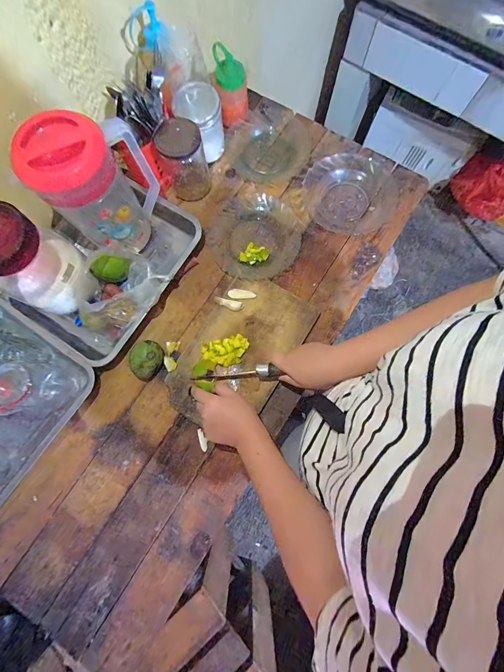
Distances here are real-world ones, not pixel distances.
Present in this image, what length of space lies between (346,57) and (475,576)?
151.2cm

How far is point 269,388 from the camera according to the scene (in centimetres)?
54.6

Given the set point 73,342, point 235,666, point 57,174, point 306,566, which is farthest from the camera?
point 235,666

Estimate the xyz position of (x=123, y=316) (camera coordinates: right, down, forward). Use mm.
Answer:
(-227, -35, 524)

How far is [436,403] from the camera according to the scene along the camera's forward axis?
21.8 centimetres

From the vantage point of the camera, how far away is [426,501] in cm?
18.1

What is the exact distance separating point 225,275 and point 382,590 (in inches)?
20.59

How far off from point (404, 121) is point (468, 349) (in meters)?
1.466

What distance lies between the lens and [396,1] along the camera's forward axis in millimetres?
923

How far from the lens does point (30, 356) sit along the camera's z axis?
49.1 cm

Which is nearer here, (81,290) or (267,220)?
(81,290)

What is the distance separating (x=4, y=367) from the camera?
0.461m

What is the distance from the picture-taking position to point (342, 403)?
38.9 centimetres

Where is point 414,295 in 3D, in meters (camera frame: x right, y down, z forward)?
(0.741, -0.183, 1.350)

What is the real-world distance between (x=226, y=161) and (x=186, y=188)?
109 mm

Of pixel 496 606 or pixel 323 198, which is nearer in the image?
pixel 496 606

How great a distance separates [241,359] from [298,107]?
1.261 metres

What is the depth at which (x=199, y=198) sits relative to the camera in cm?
62.8

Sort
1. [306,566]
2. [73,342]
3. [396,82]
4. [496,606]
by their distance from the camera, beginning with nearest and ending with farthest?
1. [496,606]
2. [306,566]
3. [73,342]
4. [396,82]

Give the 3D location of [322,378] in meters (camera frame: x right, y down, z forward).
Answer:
(0.104, 0.063, 0.435)

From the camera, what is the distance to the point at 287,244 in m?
0.614

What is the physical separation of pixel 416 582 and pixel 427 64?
1399 mm
